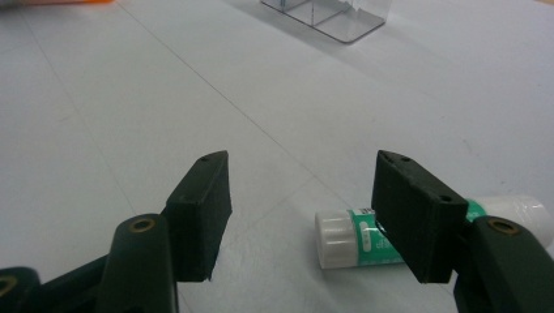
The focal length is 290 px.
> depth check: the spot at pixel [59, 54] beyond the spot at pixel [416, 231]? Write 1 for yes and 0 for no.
1
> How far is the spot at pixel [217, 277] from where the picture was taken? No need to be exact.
14 centimetres
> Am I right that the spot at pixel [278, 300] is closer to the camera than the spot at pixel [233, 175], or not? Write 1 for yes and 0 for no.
1
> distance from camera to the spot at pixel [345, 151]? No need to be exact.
18 centimetres
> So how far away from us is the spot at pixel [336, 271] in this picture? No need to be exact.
13 centimetres
